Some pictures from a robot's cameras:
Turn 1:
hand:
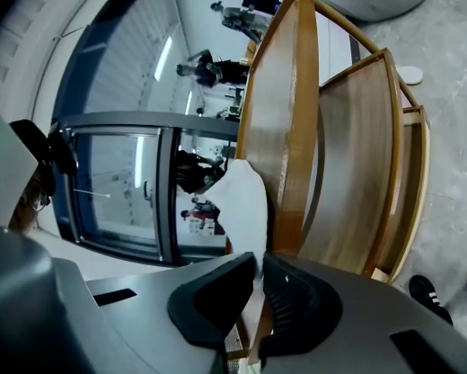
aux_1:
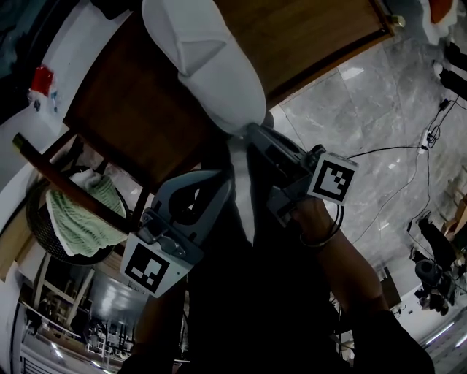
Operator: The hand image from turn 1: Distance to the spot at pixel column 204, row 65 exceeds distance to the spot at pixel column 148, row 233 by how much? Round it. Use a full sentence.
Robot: From the camera, the spot at pixel column 204, row 65 is more distant than the spot at pixel column 148, row 233 by 95 cm.
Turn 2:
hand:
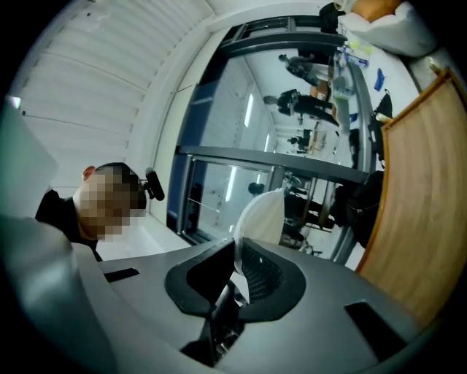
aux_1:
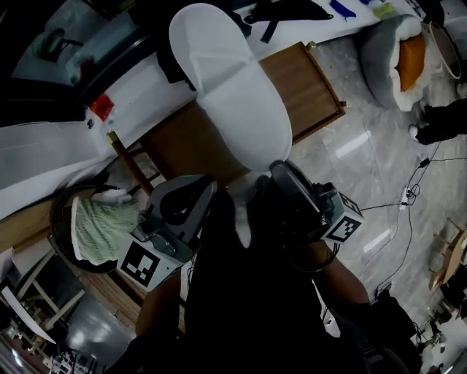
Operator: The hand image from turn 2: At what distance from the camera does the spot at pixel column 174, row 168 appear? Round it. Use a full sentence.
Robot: The distance from the camera to the spot at pixel column 174, row 168 is 108 cm.
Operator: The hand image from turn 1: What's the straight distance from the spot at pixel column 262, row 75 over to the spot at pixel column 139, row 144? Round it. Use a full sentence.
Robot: In the real scene, the spot at pixel column 262, row 75 and the spot at pixel column 139, row 144 are separated by 83 cm, point to point.
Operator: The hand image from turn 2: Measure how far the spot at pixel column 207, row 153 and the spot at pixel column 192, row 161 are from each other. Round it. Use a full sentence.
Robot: Measured point to point, the spot at pixel column 207, row 153 and the spot at pixel column 192, row 161 are 22 cm apart.
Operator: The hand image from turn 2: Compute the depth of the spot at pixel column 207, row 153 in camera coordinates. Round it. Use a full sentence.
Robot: The distance from the camera to the spot at pixel column 207, row 153 comes out to 88 cm.
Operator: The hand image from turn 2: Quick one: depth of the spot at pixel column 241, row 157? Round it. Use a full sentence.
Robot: The camera is separated from the spot at pixel column 241, row 157 by 75 cm.
